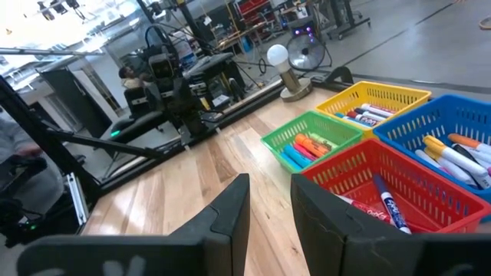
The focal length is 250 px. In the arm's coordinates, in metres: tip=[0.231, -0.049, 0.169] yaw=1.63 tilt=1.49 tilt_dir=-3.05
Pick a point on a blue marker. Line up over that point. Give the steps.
Blue marker: at (387, 202)
Going straight down, the gripper lands: below the picture
Error right in the picture: about 0.090 m
Error up in the picture: about 0.126 m
Picture right, in the arm's axes = (cos(yaw), sin(yaw)) = (cos(1.63), sin(1.63)) = (-0.059, 0.998)
Picture up, in the arm's axes = (-sin(yaw), cos(yaw)) = (-0.998, -0.059)
Move = error right * picture right + error up * picture up = 0.090 * (-0.059, 0.998) + 0.126 * (-0.998, -0.059) = (-0.131, 0.082) m
Target = tip + move = (0.231, -0.049) + (-0.131, 0.082) = (0.100, 0.033) m
Length of the move = sqrt((-0.131)^2 + 0.082^2) = 0.155 m
Lined up before moving (within 0.02 m)? 0.155 >= 0.02, so no
